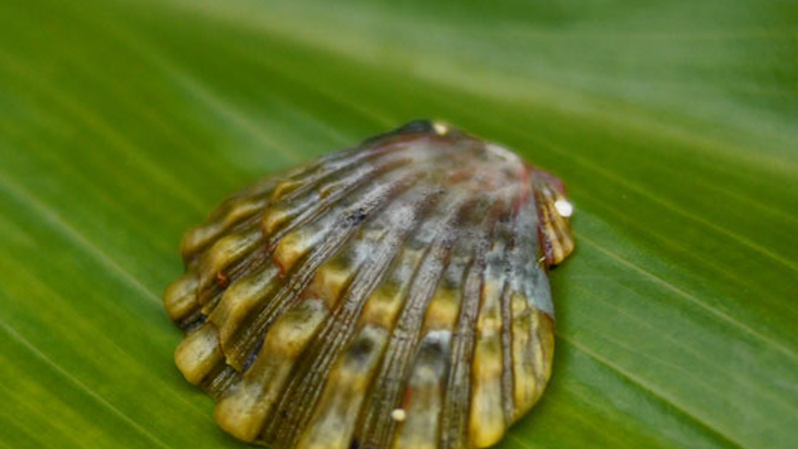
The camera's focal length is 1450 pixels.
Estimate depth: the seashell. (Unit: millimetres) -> ~87 millimetres
